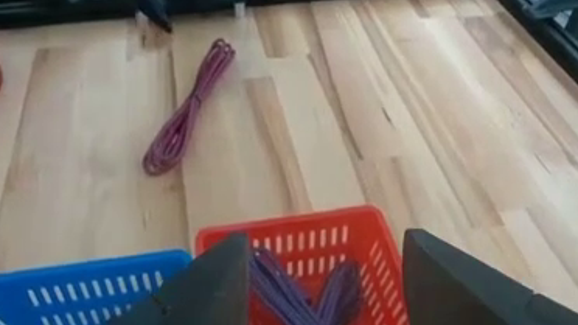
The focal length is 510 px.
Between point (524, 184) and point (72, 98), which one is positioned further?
point (72, 98)

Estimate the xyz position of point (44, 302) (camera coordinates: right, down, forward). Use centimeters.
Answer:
(-14.0, 8.0, 28.4)

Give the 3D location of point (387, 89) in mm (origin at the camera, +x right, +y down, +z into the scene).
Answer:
(94, -69, 482)

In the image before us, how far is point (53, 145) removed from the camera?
418 mm

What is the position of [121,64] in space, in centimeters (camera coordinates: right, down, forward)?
(-16.6, -9.7, 49.7)

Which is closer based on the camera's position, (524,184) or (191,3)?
(524,184)

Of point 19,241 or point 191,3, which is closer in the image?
point 19,241

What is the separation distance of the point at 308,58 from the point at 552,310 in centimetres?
45.9

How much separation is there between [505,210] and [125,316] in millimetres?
370

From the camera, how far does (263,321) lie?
312 millimetres

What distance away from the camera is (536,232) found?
0.373 m

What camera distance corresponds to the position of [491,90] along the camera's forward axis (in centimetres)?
48.5

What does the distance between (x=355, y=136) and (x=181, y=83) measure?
0.568 feet

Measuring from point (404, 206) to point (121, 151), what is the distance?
23.2 cm

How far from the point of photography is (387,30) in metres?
0.553

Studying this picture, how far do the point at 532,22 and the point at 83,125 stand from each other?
1.560ft

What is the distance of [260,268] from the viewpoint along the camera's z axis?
29.5cm

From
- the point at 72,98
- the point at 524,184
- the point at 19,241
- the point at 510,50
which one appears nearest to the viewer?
the point at 19,241

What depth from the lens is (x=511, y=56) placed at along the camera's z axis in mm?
524

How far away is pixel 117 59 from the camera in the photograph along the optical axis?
1.643ft

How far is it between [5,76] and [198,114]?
0.650ft

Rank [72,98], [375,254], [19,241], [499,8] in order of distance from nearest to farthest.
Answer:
[375,254] → [19,241] → [72,98] → [499,8]

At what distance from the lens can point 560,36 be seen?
527 millimetres
